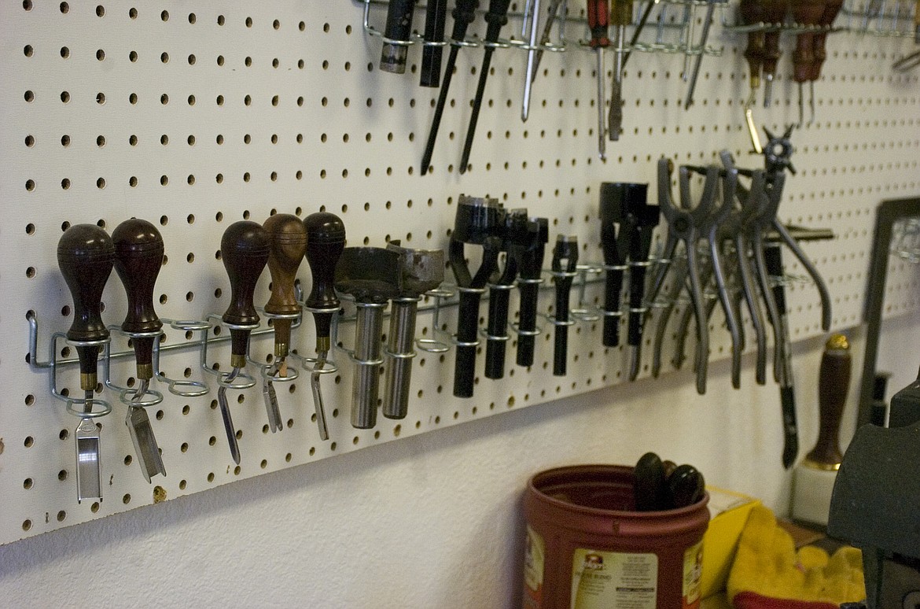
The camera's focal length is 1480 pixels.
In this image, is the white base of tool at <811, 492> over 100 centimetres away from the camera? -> yes
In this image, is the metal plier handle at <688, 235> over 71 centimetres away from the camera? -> yes
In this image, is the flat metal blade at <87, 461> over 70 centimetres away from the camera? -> yes
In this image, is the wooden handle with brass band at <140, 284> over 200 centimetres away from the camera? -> no
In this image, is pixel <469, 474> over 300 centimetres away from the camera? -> no
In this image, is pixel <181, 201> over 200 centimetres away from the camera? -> no
